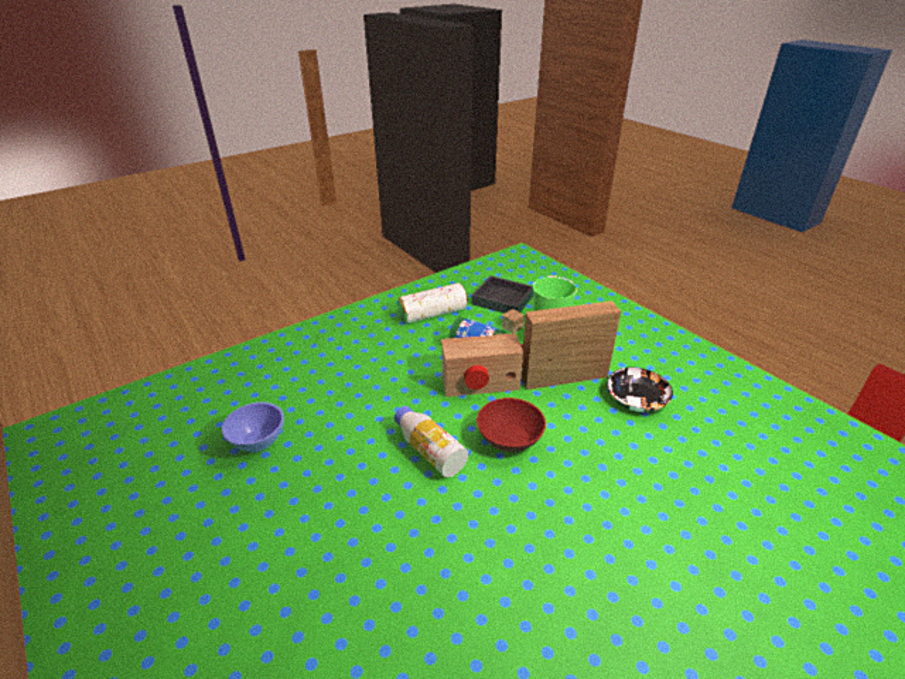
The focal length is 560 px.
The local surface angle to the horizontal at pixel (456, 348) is 0 deg.
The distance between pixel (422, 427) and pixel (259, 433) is 255 mm.
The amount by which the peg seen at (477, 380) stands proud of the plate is 14 mm.
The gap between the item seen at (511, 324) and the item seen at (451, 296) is 84 mm.
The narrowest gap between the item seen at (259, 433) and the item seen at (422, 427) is 162 mm.
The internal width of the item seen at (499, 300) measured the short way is 81 mm.
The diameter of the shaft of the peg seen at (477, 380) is 39 mm.
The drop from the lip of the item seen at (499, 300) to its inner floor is 19 mm.
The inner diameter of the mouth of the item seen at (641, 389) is 98 mm.
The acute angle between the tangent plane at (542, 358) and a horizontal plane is 90 deg.
